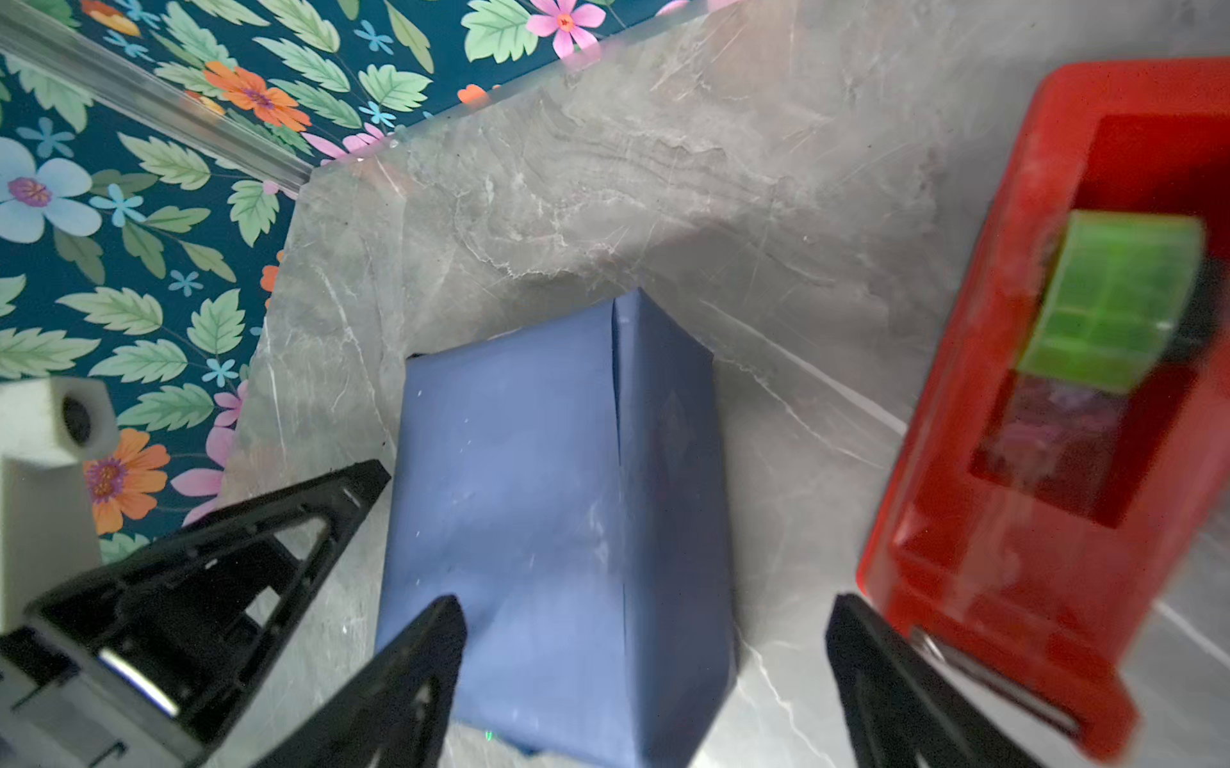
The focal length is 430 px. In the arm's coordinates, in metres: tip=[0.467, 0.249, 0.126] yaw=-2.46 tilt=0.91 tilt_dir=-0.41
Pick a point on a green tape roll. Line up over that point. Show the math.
Green tape roll: pixel (1129, 257)
Where the gripper would land: (768, 568)
Error right in the image ≈ 0.102 m
Error up in the image ≈ 0.068 m
Image right, in the arm's axes = (cos(yaw), sin(yaw)) = (cos(-2.46), sin(-2.46)) = (-0.777, -0.630)
Image up, in the arm's axes = (-sin(yaw), cos(yaw)) = (0.630, -0.777)
Move = error right × image right + error up × image up = 0.102 × (-0.777, -0.630) + 0.068 × (0.630, -0.777) = (-0.036, -0.117) m
Target = tip + move = (0.467, 0.249) + (-0.036, -0.117) = (0.431, 0.132) m
Length of the move = √((-0.036)² + (-0.117)²) = 0.122 m
Lined up before moving (within 0.02 m)? 0.122 ≥ 0.02, so no
